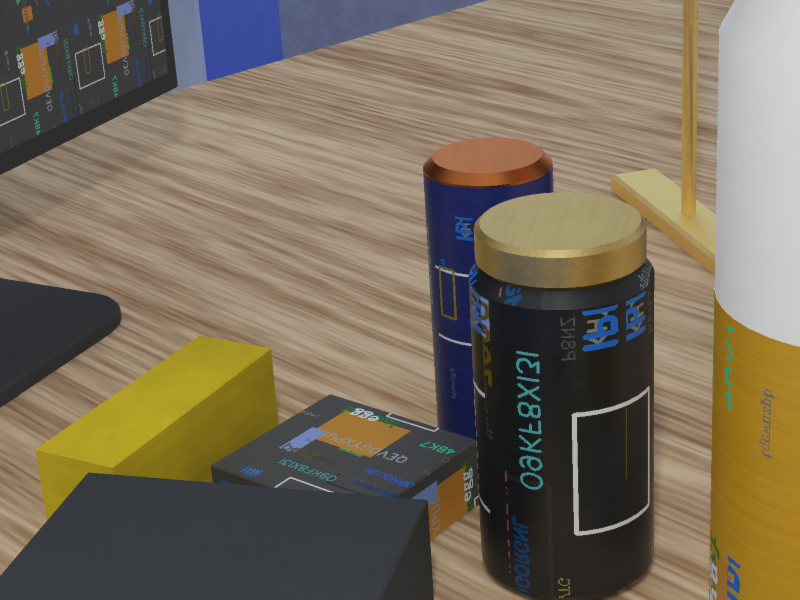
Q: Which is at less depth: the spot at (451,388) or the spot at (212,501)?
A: spot at (212,501)
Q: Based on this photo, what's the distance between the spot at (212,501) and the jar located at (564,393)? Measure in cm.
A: 13.4
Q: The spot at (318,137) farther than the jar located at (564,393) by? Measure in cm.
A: 57.5
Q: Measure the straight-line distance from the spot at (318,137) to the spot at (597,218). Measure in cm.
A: 58.7
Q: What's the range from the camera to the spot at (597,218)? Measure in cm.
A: 57.9
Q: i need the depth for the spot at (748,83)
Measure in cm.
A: 43.2
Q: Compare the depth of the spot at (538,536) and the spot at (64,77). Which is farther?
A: spot at (64,77)
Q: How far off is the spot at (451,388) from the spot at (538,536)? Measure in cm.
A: 11.4
